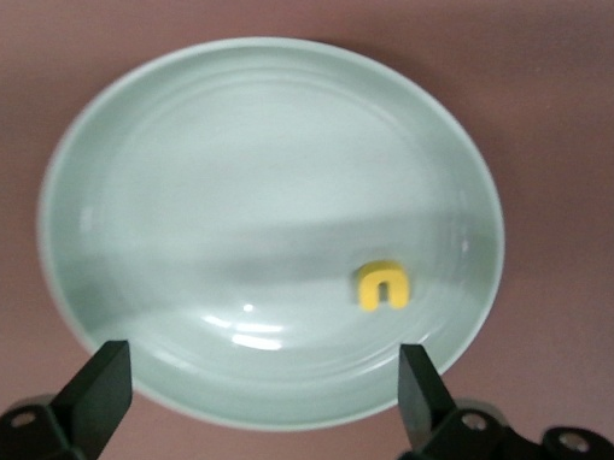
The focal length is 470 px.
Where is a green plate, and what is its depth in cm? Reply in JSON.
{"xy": [250, 171], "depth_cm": 20.6}
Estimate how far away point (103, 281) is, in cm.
22.4
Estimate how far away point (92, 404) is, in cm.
12.2
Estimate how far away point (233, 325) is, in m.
0.240
